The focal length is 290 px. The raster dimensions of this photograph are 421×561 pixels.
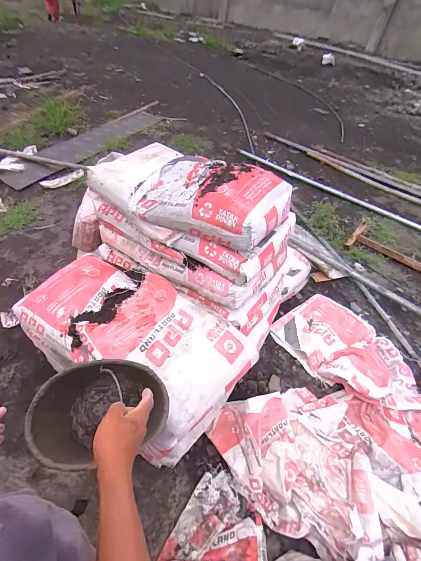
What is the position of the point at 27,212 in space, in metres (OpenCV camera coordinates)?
(-1.230, -0.455, 1.968)

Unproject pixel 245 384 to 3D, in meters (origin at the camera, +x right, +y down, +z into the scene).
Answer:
(0.162, 0.483, 1.361)

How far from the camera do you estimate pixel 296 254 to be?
1669 millimetres

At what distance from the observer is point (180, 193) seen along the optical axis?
0.917 m

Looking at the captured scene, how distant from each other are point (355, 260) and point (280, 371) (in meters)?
0.985

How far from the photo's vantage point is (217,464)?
3.737 feet

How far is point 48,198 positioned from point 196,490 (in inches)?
79.09

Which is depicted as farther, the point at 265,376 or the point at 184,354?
the point at 265,376

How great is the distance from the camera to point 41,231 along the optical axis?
1.890 m

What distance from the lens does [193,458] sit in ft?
3.814

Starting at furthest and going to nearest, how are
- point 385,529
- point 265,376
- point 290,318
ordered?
point 290,318 → point 265,376 → point 385,529

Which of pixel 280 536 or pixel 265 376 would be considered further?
pixel 265 376

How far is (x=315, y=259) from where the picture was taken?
5.848 ft

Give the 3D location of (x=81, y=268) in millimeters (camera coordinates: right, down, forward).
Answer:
(-506, -47, 1152)

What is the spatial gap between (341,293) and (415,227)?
39.69 inches

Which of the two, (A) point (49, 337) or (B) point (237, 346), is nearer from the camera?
(B) point (237, 346)

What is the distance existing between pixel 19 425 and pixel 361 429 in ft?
4.409

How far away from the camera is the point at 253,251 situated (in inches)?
34.70

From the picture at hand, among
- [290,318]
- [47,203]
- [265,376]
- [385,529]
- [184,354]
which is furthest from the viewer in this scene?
[47,203]

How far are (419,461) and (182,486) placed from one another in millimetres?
860

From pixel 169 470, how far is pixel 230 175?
1111 mm

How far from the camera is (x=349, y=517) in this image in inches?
39.17

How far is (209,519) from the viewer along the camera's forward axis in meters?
1.025
